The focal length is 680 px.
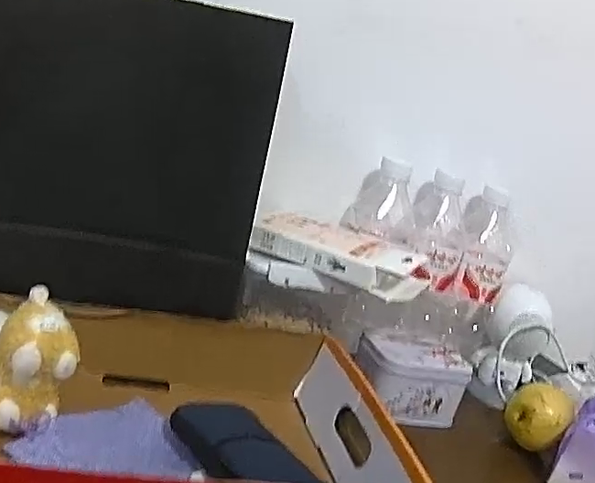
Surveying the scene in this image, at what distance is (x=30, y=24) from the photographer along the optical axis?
48.2 centimetres

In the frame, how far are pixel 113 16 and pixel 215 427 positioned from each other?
0.320m

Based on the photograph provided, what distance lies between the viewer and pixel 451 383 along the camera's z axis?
0.643m

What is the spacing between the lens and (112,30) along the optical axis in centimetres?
49.8

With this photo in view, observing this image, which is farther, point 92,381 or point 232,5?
point 232,5

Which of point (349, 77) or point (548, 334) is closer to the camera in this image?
point (349, 77)

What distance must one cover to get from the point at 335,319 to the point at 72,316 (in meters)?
0.236

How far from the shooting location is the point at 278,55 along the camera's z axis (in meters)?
0.520

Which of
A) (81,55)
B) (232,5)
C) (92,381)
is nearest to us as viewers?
(81,55)

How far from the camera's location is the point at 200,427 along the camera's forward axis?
0.468 m

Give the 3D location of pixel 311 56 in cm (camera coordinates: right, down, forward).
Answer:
(2.0, -18.1, 65.4)

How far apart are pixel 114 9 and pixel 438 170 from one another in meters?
0.360

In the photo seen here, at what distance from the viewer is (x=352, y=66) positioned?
667 mm

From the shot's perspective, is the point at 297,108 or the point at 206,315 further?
the point at 297,108

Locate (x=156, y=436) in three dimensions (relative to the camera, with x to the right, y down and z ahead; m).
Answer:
(-0.104, 0.146, 0.488)

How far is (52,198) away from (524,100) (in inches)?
19.98

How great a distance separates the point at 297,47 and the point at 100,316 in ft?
1.047

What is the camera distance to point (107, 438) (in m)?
0.465

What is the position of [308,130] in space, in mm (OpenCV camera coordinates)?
(13, -110, 675)

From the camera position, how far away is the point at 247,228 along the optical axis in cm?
55.8

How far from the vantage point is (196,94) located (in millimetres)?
521

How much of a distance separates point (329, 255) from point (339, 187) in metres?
0.139

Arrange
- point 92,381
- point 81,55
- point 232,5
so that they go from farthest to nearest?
point 232,5 > point 92,381 > point 81,55
